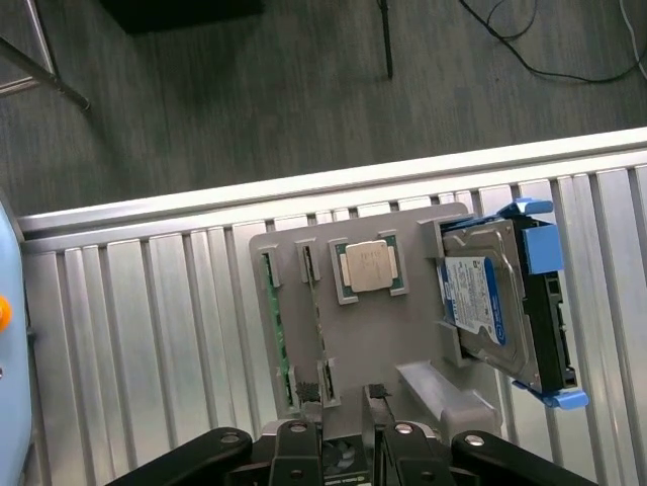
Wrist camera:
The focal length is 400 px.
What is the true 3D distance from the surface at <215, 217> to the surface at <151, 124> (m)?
Close to 1.001 m.

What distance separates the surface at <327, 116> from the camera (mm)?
Approximately 1236 mm.

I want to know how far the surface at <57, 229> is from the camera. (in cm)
Estimated at 37.2 cm.

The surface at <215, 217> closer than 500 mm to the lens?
Yep.

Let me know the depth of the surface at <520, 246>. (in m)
Around 0.226 m.

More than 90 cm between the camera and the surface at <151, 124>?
Yep.

